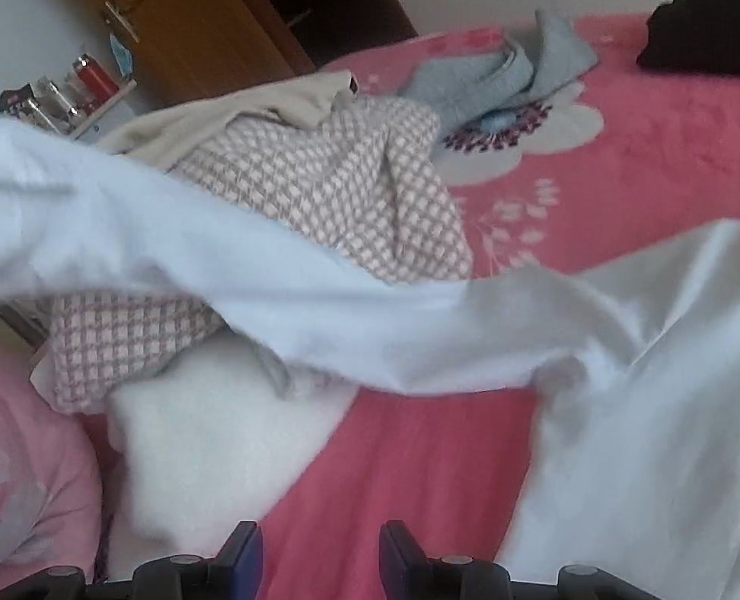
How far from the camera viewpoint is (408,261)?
0.436 m

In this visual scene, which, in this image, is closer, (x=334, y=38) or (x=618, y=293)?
(x=618, y=293)

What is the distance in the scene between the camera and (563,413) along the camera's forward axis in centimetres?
29.2

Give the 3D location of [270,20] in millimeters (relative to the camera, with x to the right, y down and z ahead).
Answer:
(-376, -1161, 2091)

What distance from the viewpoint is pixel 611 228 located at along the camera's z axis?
0.401 metres

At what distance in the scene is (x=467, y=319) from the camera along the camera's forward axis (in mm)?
358

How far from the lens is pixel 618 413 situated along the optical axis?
0.277m

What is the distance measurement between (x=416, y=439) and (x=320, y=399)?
73 mm

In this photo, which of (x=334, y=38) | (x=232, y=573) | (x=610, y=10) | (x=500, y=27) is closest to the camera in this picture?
(x=232, y=573)

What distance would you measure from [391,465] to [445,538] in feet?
0.221

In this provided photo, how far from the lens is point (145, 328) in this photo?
0.341 m

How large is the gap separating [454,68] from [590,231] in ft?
1.012

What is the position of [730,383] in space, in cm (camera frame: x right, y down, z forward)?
(19.6, 3.7, 25.9)

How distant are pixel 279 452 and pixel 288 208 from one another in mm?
167

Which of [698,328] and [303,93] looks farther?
[303,93]

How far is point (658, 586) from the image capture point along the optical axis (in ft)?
0.697

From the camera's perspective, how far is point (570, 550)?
0.798ft

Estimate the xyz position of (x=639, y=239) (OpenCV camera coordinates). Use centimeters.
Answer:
(19.6, -5.0, 37.9)

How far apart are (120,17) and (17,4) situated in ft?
1.507

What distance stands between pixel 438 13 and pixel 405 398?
5.338 ft

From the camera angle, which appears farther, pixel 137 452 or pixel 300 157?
pixel 300 157

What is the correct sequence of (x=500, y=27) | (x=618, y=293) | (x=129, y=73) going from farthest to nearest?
(x=129, y=73) > (x=500, y=27) > (x=618, y=293)

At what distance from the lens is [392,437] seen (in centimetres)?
35.8
